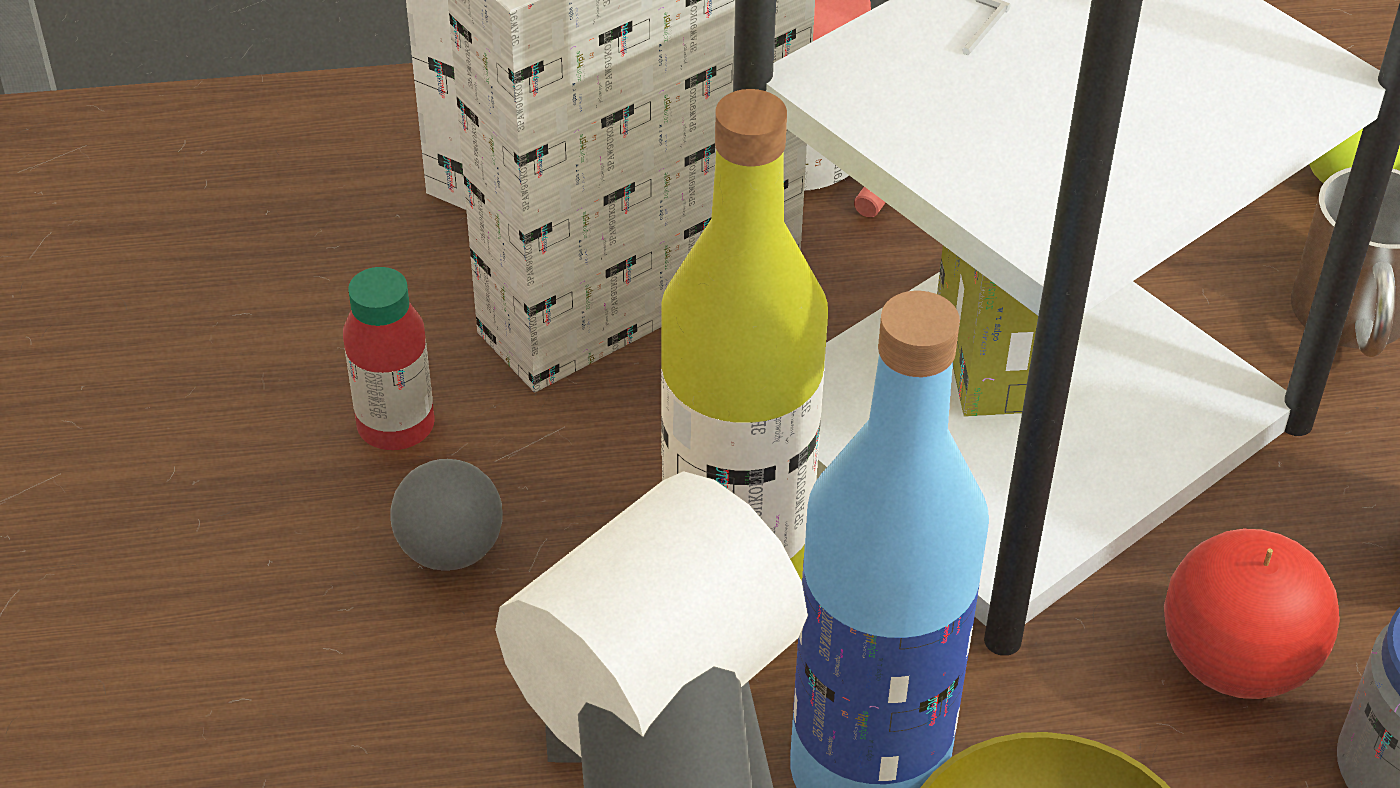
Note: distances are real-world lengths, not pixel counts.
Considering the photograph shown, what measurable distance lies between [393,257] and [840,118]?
0.373m

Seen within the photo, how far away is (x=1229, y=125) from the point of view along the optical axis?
3.394 ft

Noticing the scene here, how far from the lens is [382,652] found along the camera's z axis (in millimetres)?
1120

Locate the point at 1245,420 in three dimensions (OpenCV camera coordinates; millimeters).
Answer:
(293, 14, 1209)

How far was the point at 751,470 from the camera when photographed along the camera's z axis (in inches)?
41.29

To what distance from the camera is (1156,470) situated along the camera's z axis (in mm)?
1184

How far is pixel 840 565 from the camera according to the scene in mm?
923

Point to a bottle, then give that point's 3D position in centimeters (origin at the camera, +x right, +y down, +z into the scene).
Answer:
(747, 334), at (2.1, -2.6, 99.2)

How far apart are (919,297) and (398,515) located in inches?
14.36

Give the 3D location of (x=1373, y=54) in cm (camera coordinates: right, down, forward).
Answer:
(43.5, -21.9, 145.3)

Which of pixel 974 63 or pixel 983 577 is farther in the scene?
pixel 983 577

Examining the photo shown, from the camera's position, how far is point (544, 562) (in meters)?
1.160

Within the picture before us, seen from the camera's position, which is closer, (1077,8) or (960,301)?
(1077,8)

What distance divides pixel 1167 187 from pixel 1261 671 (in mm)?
236

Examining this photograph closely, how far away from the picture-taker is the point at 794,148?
49.27 inches

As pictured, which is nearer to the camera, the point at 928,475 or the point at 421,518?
the point at 928,475

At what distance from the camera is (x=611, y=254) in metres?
1.208

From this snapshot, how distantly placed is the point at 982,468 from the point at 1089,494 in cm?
5.7
